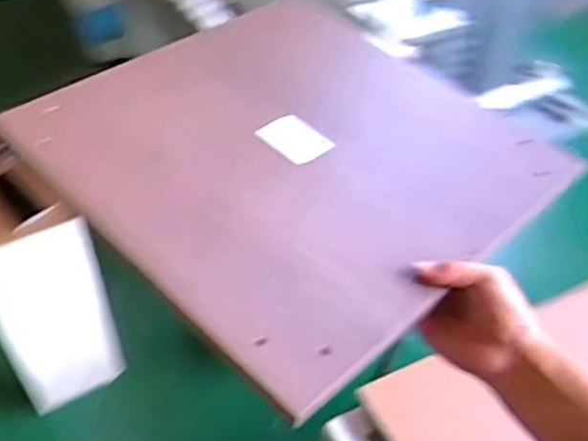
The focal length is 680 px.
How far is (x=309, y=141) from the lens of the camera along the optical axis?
65.9 centimetres

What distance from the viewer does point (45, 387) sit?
1456mm

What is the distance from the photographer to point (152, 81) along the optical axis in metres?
0.685

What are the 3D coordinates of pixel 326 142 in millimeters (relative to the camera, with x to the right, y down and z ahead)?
(31, -75, 659)

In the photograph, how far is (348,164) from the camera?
25.40 inches

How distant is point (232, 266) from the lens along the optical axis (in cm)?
53.8

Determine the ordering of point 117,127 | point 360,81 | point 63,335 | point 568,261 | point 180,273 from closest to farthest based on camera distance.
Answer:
point 180,273 < point 117,127 < point 360,81 < point 63,335 < point 568,261

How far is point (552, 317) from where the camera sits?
1.113 metres

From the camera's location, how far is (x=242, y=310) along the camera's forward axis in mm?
511

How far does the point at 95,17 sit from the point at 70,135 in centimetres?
133.2

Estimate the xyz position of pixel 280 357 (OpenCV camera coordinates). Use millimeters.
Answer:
(-10, 99, 491)

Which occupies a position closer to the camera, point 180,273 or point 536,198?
point 180,273

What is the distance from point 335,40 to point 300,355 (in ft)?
1.329

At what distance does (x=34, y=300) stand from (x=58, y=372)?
21.4 centimetres

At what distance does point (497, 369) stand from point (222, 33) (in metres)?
0.461

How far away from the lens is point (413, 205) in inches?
24.60

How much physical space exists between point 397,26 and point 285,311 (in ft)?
2.400

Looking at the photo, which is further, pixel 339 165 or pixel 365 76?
pixel 365 76

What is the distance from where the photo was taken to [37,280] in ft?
4.244

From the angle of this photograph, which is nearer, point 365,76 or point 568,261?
point 365,76

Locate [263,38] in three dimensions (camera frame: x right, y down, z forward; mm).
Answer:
(-34, -198, 751)

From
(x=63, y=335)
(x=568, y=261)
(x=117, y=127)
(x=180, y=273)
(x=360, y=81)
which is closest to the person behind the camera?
(x=180, y=273)

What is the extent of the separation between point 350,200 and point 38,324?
0.959 metres
